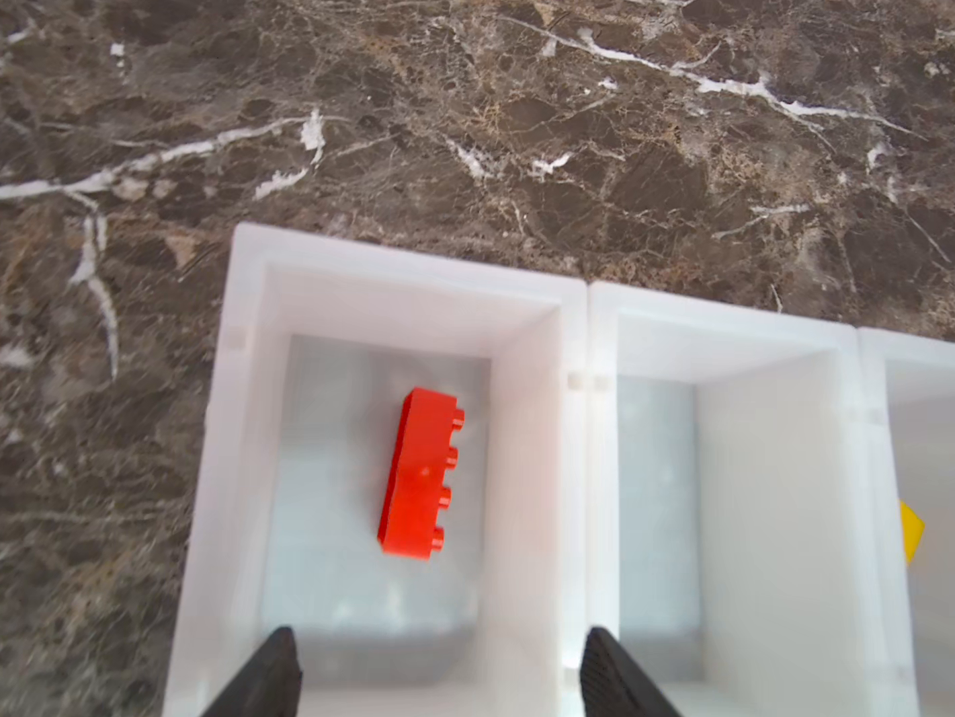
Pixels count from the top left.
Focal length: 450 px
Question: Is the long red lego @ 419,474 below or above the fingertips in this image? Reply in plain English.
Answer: The long red lego @ 419,474 appears above the fingertips in the image.

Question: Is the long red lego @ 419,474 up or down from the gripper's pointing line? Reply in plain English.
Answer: To aim directly at the long red lego @ 419,474, the end effector must shift, in its own frame, down.

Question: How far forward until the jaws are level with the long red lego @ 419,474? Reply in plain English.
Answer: The gripper's remaining advance to be level with the long red lego @ 419,474 is 9.1 centimeters.

